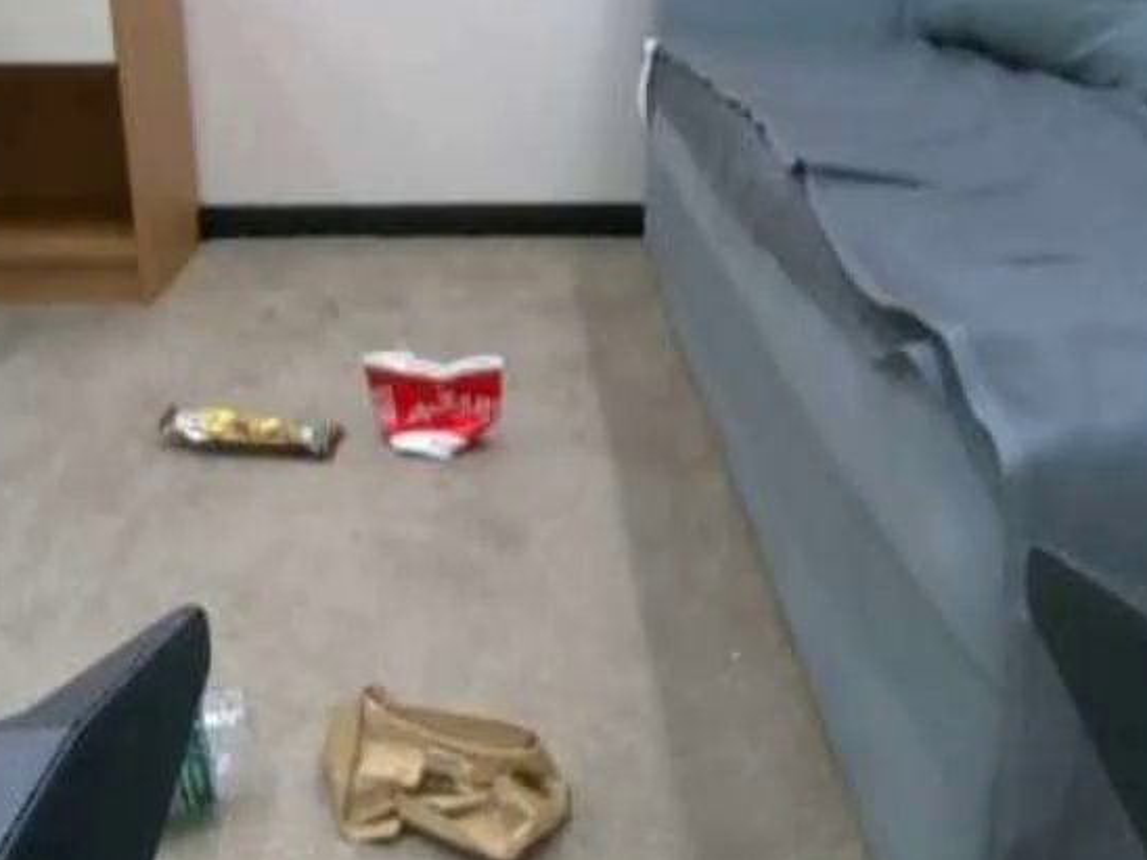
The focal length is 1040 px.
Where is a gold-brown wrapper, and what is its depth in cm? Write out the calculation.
Pixel: (216, 432)
Opposite edges: (159, 427), (341, 438)
Size in the image = √((341 - 159)² + (438 - 427)²) = 182 px
True size ≈ 20.7 cm
Depth = focal length × true size / size in the image = 1040 × 20.7 / 182 = 118.3 cm
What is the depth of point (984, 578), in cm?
45.9
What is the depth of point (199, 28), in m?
1.791
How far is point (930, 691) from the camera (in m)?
0.535
